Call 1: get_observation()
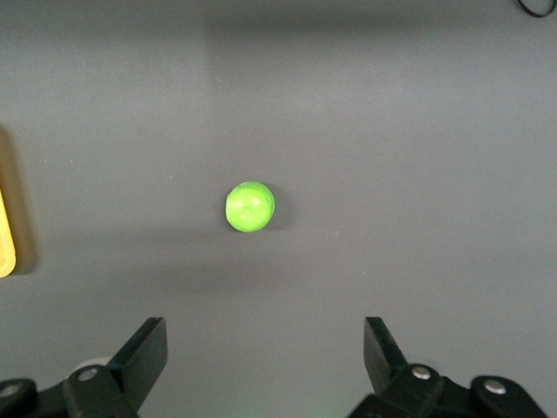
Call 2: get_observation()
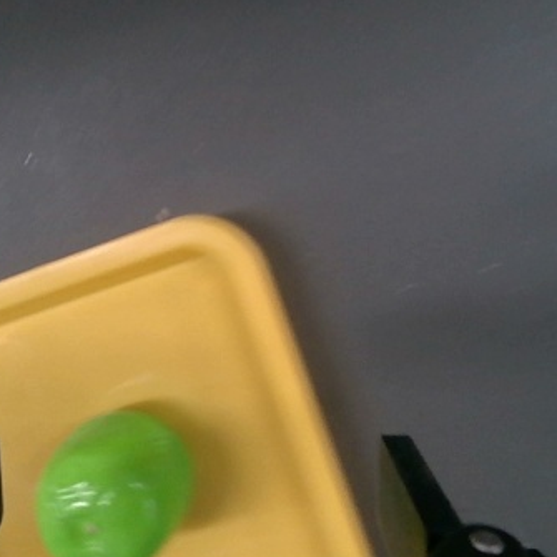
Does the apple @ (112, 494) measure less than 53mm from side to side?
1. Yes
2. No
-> 2.
